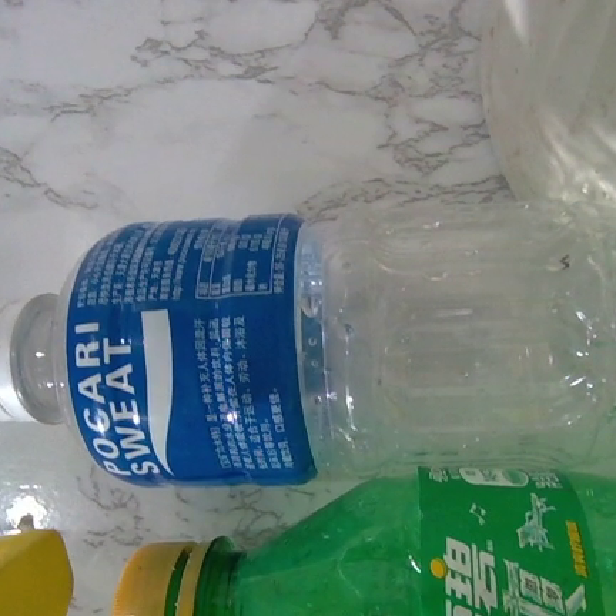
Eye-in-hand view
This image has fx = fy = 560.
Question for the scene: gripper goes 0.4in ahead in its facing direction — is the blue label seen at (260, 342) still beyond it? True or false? True.
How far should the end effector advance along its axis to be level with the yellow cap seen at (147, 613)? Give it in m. 0.012m.
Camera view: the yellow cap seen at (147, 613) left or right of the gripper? Left.
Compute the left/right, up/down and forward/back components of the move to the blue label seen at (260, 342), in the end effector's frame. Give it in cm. Left by 1.6cm / up by 2.8cm / forward by 2.6cm.
